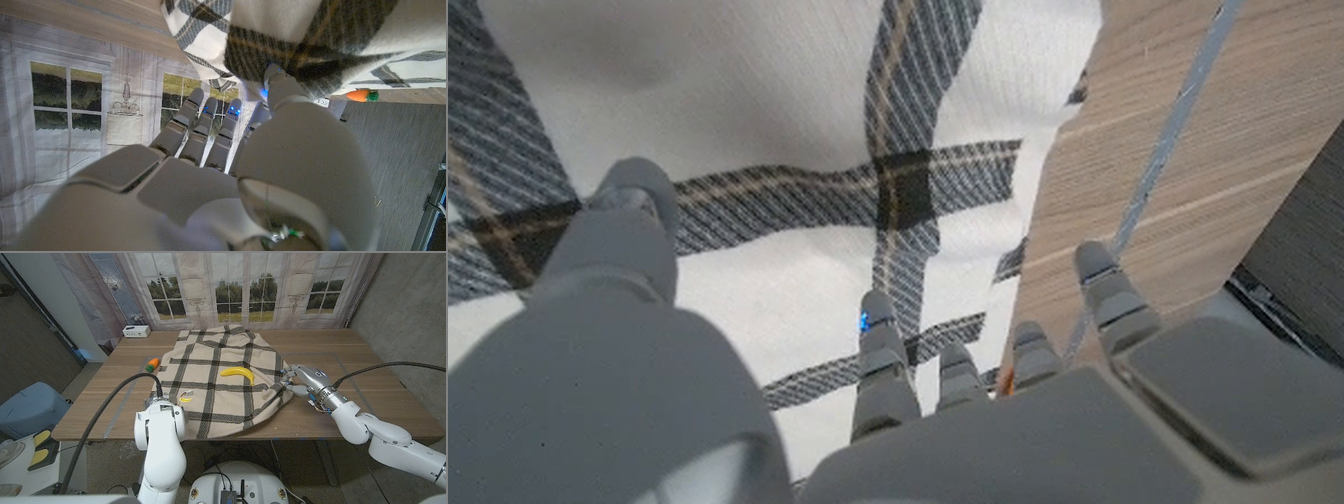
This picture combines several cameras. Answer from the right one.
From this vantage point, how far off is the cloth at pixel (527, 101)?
16.5 centimeters
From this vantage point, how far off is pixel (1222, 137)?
36.3 centimeters
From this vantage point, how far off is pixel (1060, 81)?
24.3 centimeters
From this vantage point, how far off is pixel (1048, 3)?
21.4 centimeters
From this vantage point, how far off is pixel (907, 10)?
19.3 centimeters
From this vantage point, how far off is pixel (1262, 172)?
42.6 centimeters
